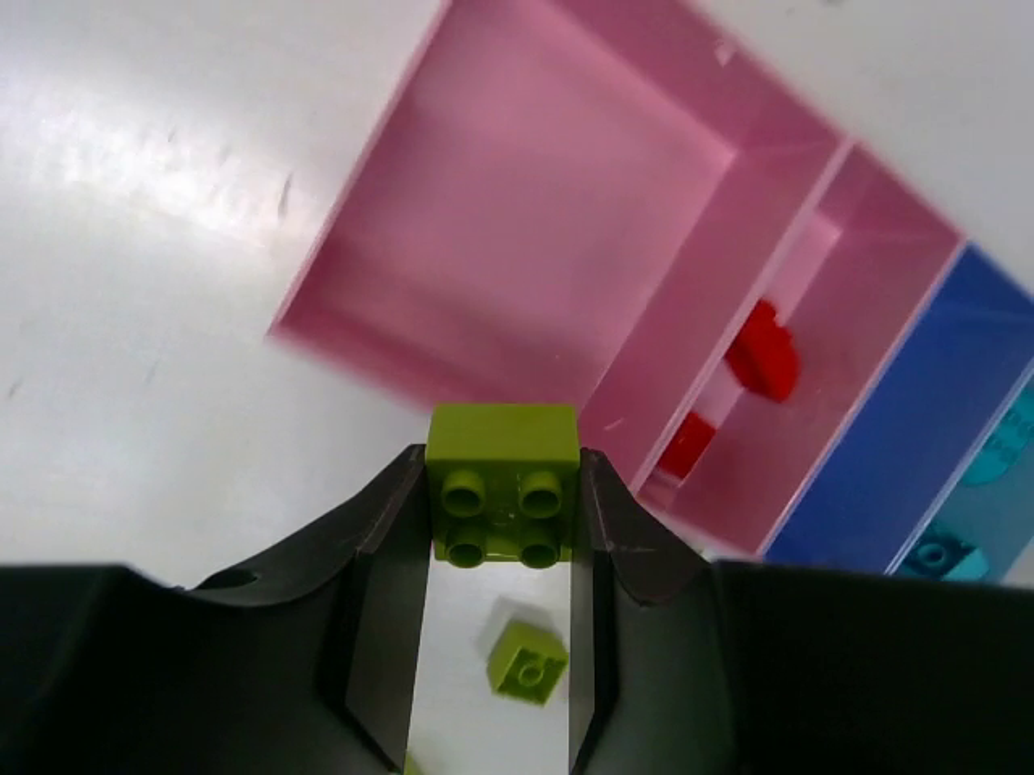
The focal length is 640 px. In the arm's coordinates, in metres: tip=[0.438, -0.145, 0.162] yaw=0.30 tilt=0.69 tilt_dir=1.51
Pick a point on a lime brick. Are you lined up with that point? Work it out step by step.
Lime brick: pixel (503, 460)
Where the gripper would land if lowered straight down: (491, 464)
Offset right in the image ≈ -0.003 m
Offset up in the image ≈ 0.008 m
Image right, in the arm's axes = (cos(yaw), sin(yaw)) = (cos(0.30), sin(0.30)) = (0.955, 0.296)
Image up, in the arm's axes = (-sin(yaw), cos(yaw)) = (-0.296, 0.955)
Move = offset right × image right + offset up × image up = -0.003 × (0.955, 0.296) + 0.008 × (-0.296, 0.955) = (-0.005, 0.007) m
New position = tip + move = (0.438, -0.145) + (-0.005, 0.007) = (0.433, -0.138) m
Distance to move = √((-0.005)² + 0.007²) = 0.009 m
Lined up (within 0.02 m)? 0.009 < 0.02, so yes
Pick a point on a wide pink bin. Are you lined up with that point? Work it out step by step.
Wide pink bin: pixel (550, 210)
Where the gripper would land if lowered straight down: (491, 464)
Offset right in the image ≈ 0.061 m
Offset up in the image ≈ 0.063 m
Image right, in the arm's axes = (cos(yaw), sin(yaw)) = (cos(0.30), sin(0.30)) = (0.955, 0.296)
Image up, in the arm's axes = (-sin(yaw), cos(yaw)) = (-0.296, 0.955)
Move = offset right × image right + offset up × image up = 0.061 × (0.955, 0.296) + 0.063 × (-0.296, 0.955) = (0.040, 0.078) m
New position = tip + move = (0.438, -0.145) + (0.040, 0.078) = (0.478, -0.067) m
Distance to move = √(0.040² + 0.078²) = 0.088 m
Lined up (within 0.02 m)? 0.088 ≥ 0.02, so no
